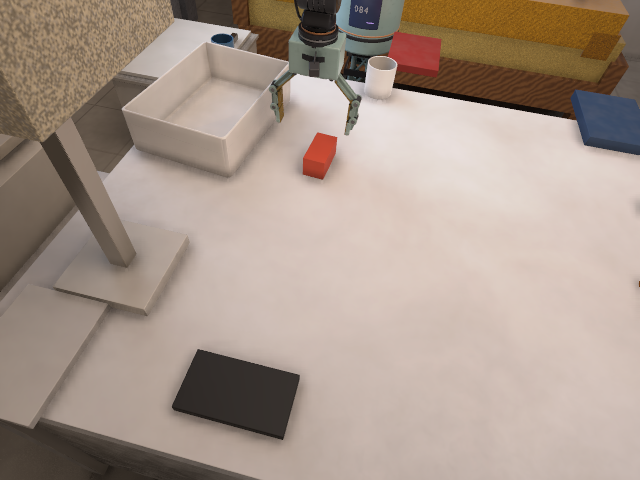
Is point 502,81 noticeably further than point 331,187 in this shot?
Yes

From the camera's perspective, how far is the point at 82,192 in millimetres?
691

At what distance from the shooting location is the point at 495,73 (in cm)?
245.3

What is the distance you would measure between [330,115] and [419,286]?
66.4 centimetres

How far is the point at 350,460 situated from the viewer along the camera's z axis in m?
0.68

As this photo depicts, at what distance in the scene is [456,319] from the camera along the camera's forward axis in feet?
2.83

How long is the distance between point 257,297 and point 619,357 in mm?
751

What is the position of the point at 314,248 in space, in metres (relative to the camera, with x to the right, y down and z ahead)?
(-0.013, 0.020, 0.961)

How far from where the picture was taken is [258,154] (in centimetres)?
116.3

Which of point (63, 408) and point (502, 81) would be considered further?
point (502, 81)

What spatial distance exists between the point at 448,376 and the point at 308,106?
92.9cm

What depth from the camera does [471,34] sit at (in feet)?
7.71

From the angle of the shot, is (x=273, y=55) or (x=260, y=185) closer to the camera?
(x=260, y=185)

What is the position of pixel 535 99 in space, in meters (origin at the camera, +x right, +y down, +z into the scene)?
(1.327, -0.865, 2.515)

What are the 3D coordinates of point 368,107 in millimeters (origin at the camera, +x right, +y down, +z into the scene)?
(160, -436, 1345)

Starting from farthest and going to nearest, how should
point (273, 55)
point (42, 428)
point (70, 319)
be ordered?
1. point (273, 55)
2. point (42, 428)
3. point (70, 319)

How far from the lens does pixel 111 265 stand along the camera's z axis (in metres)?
0.86

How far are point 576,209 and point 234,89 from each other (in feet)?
3.56

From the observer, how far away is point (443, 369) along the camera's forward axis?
0.79m

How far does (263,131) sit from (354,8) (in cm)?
81.8

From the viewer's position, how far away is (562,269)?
37.95 inches

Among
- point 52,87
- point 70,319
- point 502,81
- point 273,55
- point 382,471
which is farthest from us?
point 273,55

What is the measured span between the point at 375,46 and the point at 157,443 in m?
1.67
